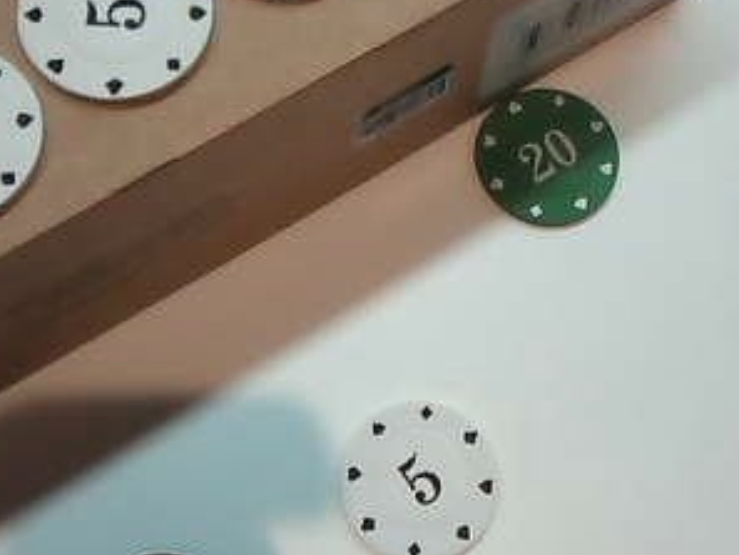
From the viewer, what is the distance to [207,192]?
24.7cm

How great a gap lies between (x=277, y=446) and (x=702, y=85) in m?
0.15

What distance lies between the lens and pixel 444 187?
0.970ft

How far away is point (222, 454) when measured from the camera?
0.903 feet

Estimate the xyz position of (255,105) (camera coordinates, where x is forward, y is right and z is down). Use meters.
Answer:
(0.229, -0.023, -0.035)

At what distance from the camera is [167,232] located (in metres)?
0.25

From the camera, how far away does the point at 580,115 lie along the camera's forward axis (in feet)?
0.99

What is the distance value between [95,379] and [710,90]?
0.18 meters

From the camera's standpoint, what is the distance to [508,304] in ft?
0.94

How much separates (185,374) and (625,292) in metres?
0.11

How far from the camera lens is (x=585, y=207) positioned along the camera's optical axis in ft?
0.96

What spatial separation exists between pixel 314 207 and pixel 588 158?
2.92 inches

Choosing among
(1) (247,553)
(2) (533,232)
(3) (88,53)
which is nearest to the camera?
(3) (88,53)

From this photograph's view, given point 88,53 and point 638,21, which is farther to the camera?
point 638,21

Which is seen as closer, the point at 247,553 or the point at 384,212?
the point at 247,553

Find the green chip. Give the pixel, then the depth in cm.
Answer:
[551,158], 29.7 cm

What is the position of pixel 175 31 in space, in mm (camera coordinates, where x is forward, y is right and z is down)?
(230, -39, -50)

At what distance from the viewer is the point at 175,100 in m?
0.23
